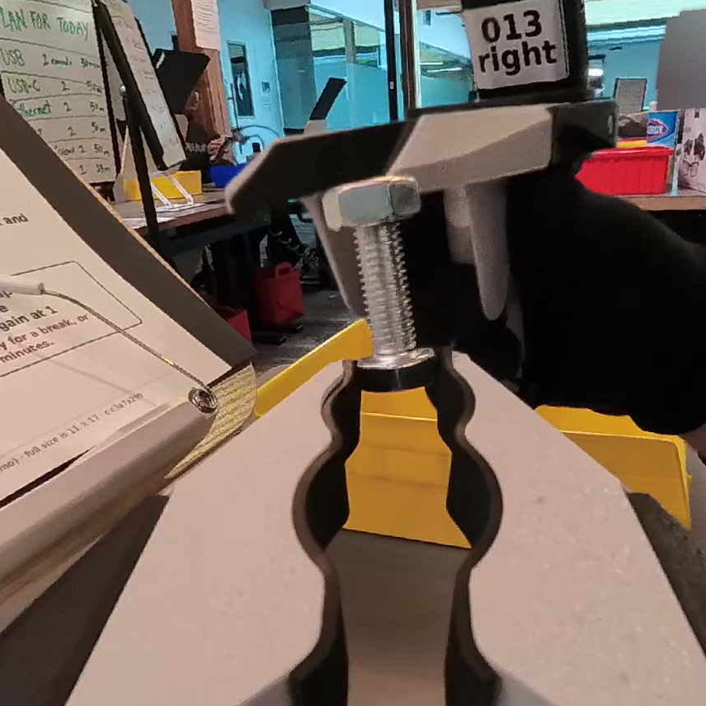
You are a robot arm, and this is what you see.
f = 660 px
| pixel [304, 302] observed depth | 4183 mm |
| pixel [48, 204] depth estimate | 318 mm |
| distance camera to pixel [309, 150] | 195 mm |
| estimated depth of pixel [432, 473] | 425 mm |
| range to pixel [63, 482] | 202 mm |
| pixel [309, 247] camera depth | 4491 mm |
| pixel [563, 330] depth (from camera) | 262 mm |
